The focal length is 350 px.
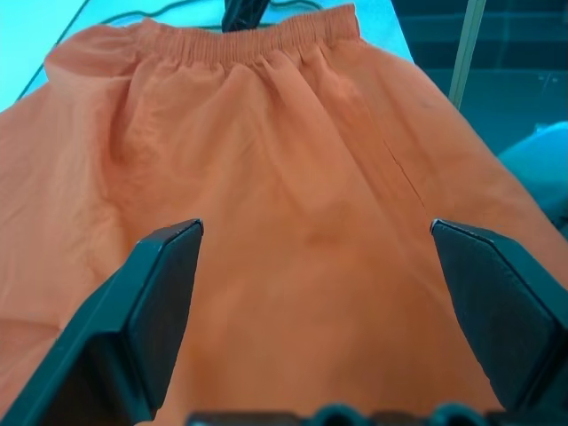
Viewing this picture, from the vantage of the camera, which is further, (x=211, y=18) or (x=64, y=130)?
(x=211, y=18)

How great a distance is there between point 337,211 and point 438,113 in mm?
87

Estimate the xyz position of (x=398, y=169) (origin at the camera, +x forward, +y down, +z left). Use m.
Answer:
(0.179, -0.022, -0.059)

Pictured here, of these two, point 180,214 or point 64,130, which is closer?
point 180,214

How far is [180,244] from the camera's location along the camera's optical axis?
0.282 ft

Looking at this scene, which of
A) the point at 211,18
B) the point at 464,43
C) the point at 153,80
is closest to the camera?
the point at 153,80

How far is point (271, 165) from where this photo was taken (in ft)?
0.65

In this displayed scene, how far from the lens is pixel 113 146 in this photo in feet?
0.80

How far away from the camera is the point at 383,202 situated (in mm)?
170

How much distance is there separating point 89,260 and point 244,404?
115 mm

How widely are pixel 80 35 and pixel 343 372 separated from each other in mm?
342

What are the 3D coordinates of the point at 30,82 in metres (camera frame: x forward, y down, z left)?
(0.357, -0.136, 0.261)

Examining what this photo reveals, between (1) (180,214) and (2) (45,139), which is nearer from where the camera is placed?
(1) (180,214)

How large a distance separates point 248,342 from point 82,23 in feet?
1.50

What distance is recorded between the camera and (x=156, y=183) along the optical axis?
219 mm

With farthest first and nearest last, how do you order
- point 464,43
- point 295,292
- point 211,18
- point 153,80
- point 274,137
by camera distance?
point 464,43, point 211,18, point 153,80, point 274,137, point 295,292

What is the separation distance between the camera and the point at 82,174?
221 millimetres

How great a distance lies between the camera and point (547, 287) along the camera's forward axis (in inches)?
2.54

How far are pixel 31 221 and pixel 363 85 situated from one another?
0.23m

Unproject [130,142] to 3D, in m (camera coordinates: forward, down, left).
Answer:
(0.251, -0.051, 0.111)

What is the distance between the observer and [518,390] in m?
0.07

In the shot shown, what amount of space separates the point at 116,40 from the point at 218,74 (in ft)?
0.40

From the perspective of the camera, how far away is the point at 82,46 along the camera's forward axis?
30.4 centimetres
